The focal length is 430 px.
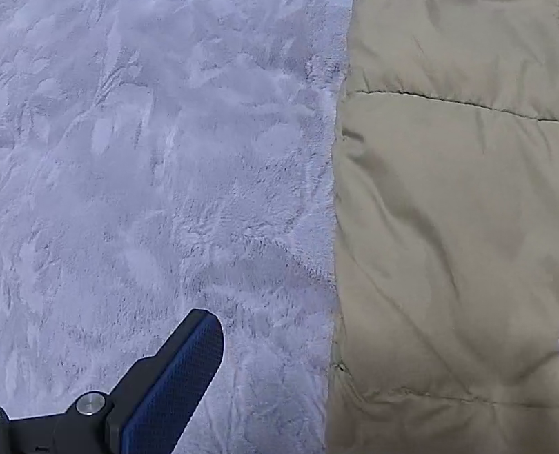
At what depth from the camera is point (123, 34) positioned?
263mm

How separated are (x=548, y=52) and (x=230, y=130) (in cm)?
16.3

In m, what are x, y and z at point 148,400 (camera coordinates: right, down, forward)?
(-0.029, 0.036, 0.081)

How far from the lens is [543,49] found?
144mm

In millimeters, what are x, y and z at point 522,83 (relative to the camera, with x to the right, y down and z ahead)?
(95, -57, 142)

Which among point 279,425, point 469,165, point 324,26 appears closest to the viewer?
point 469,165

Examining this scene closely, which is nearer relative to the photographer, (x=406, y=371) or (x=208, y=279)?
(x=406, y=371)

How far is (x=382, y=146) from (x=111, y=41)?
220 mm

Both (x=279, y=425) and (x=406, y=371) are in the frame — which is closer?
(x=406, y=371)

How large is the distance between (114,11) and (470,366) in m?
0.313

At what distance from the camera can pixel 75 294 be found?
0.706 ft

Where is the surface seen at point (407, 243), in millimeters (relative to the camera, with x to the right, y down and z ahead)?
(45, 6, 144)

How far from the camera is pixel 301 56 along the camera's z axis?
0.228 metres

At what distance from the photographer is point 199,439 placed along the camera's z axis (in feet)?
0.602

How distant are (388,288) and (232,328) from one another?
0.084 m

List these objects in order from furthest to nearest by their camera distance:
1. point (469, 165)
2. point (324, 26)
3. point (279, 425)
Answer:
point (324, 26)
point (279, 425)
point (469, 165)

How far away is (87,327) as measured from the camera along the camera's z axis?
208mm

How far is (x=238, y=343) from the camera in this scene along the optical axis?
0.195m

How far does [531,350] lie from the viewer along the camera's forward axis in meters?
0.132

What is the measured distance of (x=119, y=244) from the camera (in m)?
0.218

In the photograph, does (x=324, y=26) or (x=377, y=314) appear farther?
(x=324, y=26)

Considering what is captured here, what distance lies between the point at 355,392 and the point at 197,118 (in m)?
0.165

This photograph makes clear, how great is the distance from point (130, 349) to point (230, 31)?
188mm
